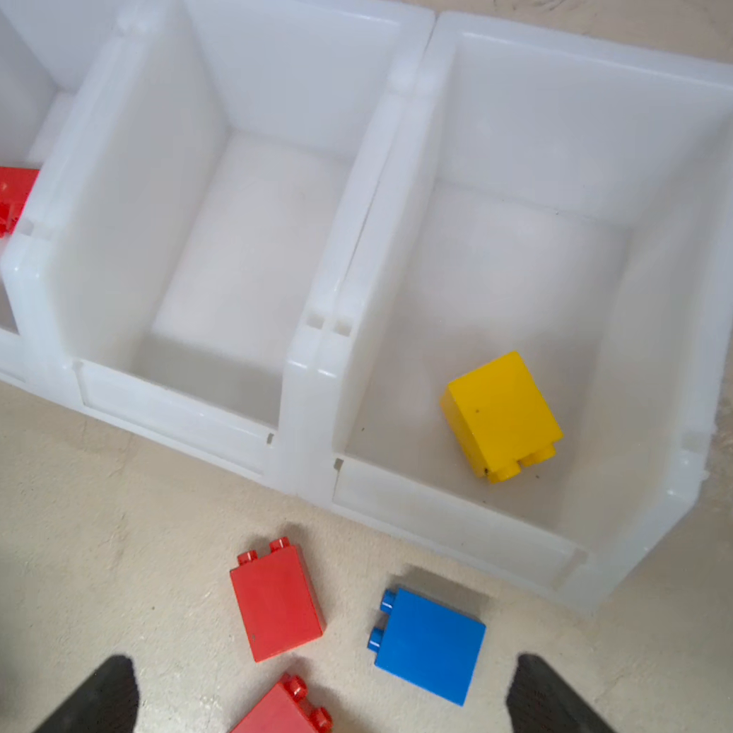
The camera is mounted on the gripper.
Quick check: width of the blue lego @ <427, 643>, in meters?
0.039 meters

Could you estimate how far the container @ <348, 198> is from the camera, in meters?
0.170 meters

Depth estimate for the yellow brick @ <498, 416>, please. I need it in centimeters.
19.3 centimeters

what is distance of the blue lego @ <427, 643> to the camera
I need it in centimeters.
19.9 centimeters

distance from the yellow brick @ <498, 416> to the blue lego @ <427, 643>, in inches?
3.6 inches

